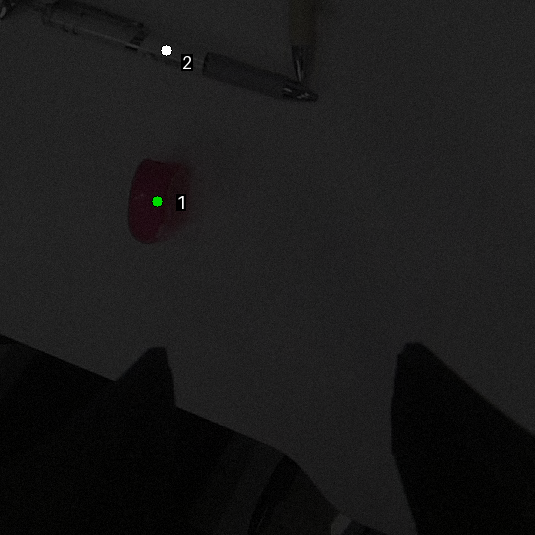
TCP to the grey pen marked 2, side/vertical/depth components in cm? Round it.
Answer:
Left 5cm; up 5cm; forward 18cm
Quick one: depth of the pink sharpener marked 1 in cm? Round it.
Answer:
Approx. 26cm
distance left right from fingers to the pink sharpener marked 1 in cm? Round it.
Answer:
Left 6cm
